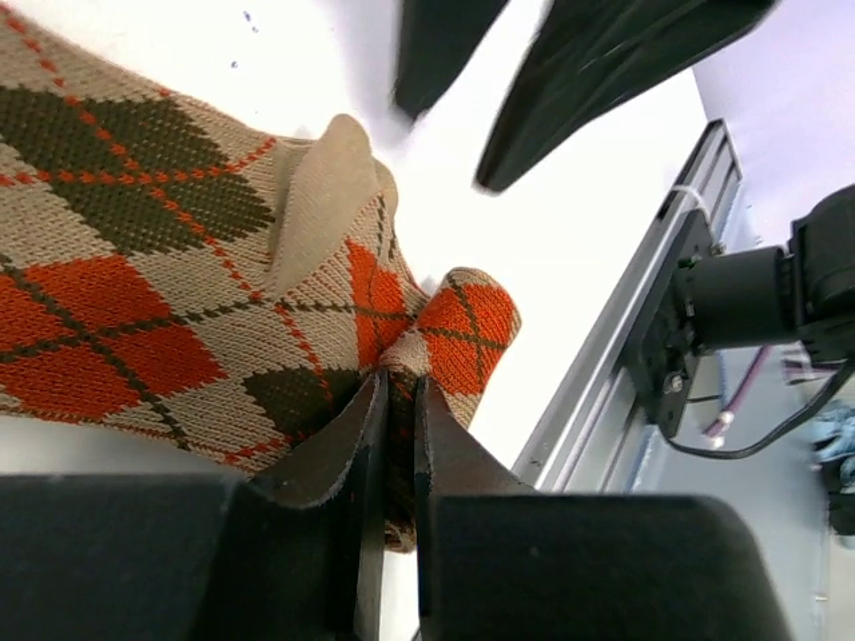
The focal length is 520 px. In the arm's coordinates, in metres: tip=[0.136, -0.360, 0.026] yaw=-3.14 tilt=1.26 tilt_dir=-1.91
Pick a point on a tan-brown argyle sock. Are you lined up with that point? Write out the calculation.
Tan-brown argyle sock: at (160, 267)
Going straight down, the gripper lands at: (360, 390)
Gap right in the image ~ -0.066 m
Gap up in the image ~ 0.020 m
Image right, in the arm's axes = (cos(yaw), sin(yaw)) = (cos(-3.14), sin(-3.14)) = (-1.000, -0.002)
Image up, in the arm's axes = (-sin(yaw), cos(yaw)) = (0.002, -1.000)
Move = gap right * image right + gap up * image up = -0.066 * (-1.000, -0.002) + 0.020 * (0.002, -1.000) = (0.066, -0.020) m
New position = tip + move = (0.136, -0.360) + (0.066, -0.020) = (0.202, -0.380) m
Length of the move = sqrt(0.066**2 + (-0.020)**2) = 0.069 m
Lined up (within 0.02 m)? 0.069 >= 0.02, so no
